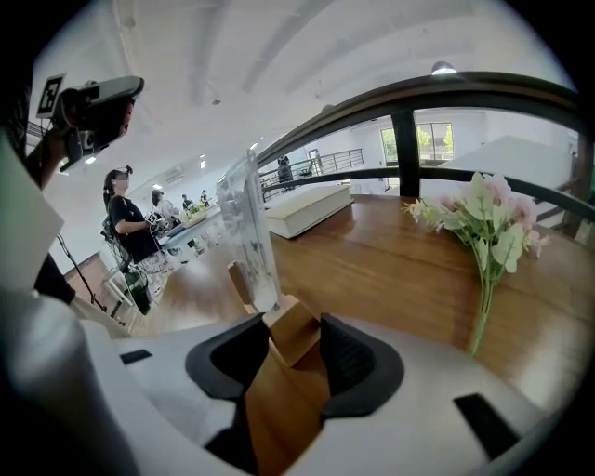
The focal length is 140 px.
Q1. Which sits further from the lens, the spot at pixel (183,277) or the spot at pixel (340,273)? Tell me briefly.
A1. The spot at pixel (183,277) lies farther out.

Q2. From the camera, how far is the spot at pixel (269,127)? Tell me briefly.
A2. Approximately 3.982 m.

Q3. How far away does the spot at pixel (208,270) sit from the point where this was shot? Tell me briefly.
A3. 0.302 m, roughly.

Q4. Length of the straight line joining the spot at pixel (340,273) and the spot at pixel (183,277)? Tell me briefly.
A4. Just about 0.386 m.

